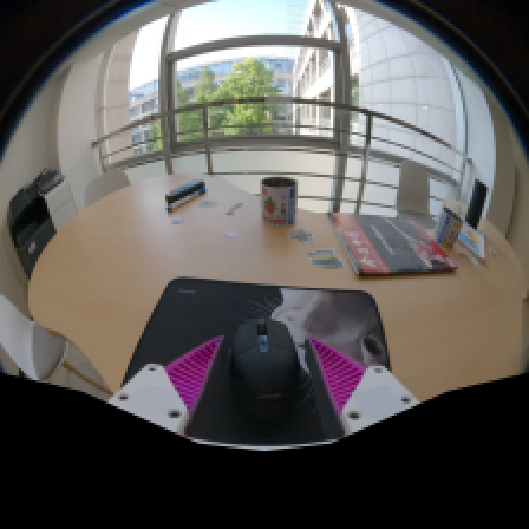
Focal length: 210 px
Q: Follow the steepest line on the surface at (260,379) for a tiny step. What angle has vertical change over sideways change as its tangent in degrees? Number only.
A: 13
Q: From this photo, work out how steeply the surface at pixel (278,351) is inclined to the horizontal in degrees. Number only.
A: 16
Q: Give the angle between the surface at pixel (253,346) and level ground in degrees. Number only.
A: 21
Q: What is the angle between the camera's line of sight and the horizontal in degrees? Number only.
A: 41
